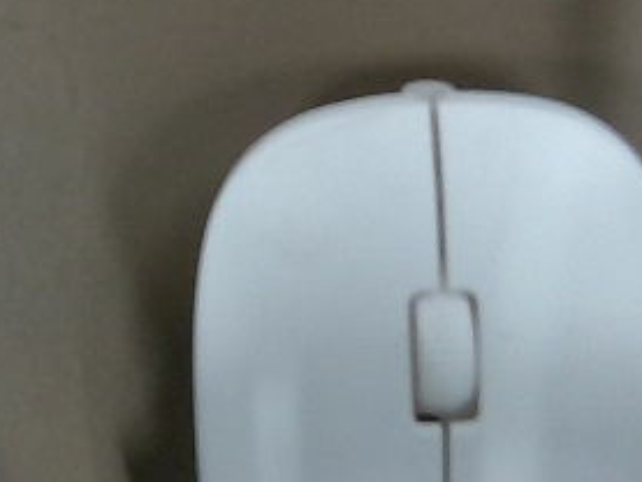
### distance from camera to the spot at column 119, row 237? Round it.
0.14 m

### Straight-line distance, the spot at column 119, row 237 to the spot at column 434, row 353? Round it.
0.04 m

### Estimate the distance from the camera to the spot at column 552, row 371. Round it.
0.13 m

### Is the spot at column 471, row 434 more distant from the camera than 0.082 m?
Yes

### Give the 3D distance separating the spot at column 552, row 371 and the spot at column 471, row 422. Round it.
0.01 m

